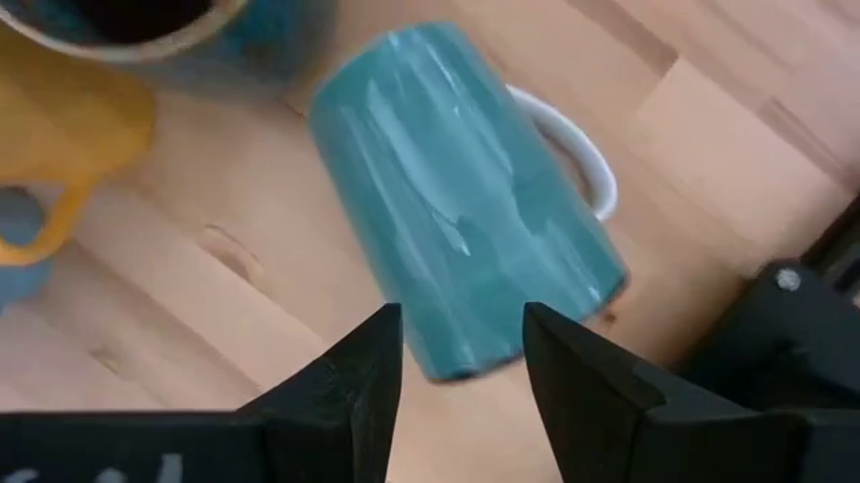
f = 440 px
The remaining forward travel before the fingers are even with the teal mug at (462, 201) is 1.7 in.
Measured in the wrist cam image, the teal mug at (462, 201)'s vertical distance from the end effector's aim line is 0.7 in up.
